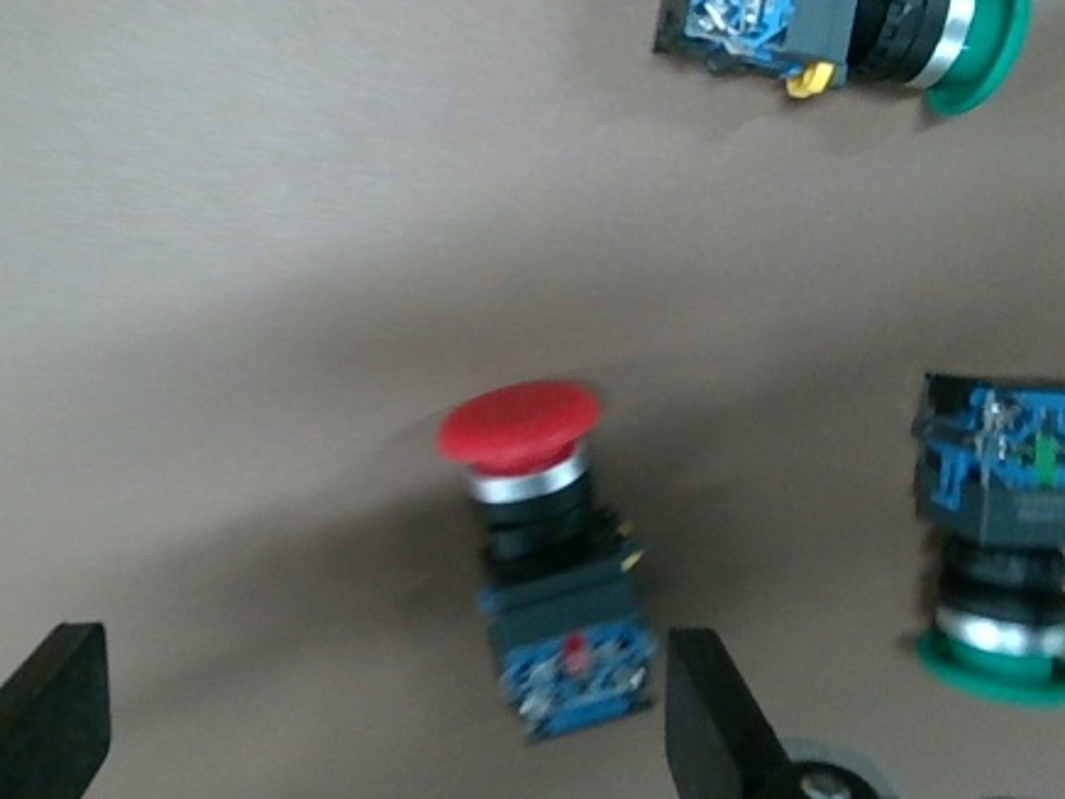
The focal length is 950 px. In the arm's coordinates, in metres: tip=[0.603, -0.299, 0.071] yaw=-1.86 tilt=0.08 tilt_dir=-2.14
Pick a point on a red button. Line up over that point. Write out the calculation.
Red button: pixel (521, 426)
Where the gripper would land: (386, 503)
Gap right in the image ≈ 0.031 m
Gap up in the image ≈ 0.024 m
Image right, in the arm's axes = (cos(yaw), sin(yaw)) = (cos(-1.86), sin(-1.86)) = (-0.285, -0.958)
Image up, in the arm's axes = (-sin(yaw), cos(yaw)) = (0.958, -0.285)
Move = gap right × image right + gap up × image up = 0.031 × (-0.285, -0.958) + 0.024 × (0.958, -0.285) = (0.014, -0.037) m
New position = tip + move = (0.603, -0.299) + (0.014, -0.037) = (0.617, -0.336) m
Distance to move = √(0.014² + (-0.037)²) = 0.040 m
Already lined up (within 0.02 m)? 0.040 ≥ 0.02, so no
